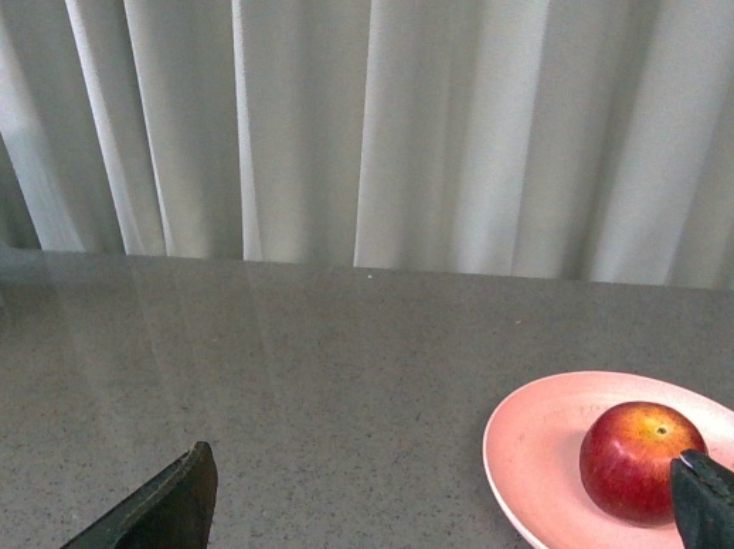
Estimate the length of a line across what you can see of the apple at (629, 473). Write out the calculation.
Physical size ≈ 8.1 cm
Edge pixels: (609, 514), (664, 406)
Size in pixels = √((664 − 609)² + (514 − 406)²) = 121 px
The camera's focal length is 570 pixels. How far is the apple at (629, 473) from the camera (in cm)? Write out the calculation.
Distance = focal length × physical size ÷ size in pixels = 570 × 8.1 ÷ 121 = 38.2 cm
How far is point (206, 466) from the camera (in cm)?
9.6
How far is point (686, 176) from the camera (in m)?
0.633
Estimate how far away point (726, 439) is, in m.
0.443
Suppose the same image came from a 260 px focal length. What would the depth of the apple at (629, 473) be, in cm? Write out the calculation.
Distance = focal length × physical size ÷ size in pixels = 260 × 8.1 ÷ 121 = 17.4 cm
